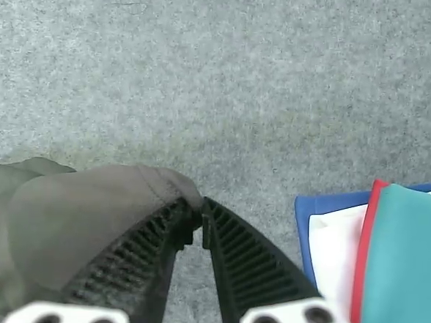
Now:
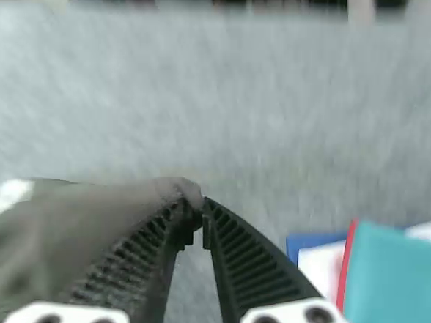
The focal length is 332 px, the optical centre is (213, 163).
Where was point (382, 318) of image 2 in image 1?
[411, 295]
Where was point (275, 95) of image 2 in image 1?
[278, 30]
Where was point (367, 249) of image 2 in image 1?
[393, 216]
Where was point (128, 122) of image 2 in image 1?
[106, 77]
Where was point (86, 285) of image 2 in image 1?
on the gripper
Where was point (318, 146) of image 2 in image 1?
[332, 90]
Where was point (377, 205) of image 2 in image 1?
[403, 157]
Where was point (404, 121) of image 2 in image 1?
out of view
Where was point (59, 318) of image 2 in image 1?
on the gripper
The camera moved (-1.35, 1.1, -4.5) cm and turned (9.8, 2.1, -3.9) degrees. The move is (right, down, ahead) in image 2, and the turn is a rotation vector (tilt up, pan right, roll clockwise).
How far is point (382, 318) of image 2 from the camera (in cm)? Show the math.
Same point in image 1: (411, 295)
Lens distortion: small
Corrected for the turn = (411, 295) rotated by (-9.8, -2.1, 3.9) degrees = (400, 377)
Parallax in y = 377 − 318 = 59 px
Pixels from centre = 377 − 163 = 214 px
Depth = (focal length × move down − pixels from centre × move ahead) ÷ parallax = (332 × 1.1 − 214 × (-4.5)) ÷ 59 = (365.2 − (-963)) ÷ 59 = 1328.2 ÷ 59 = 22.5 cm
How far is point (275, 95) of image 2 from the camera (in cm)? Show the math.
Same point in image 1: (278, 30)
Lens distortion: small
Corrected for the turn = (278, 30) rotated by (-9.8, -2.1, 3.9) degrees = (269, 97)
Parallax in x = 269 − 275 = -6 px, too small to triangulate
Depth by eye ≈ 34.7 cm
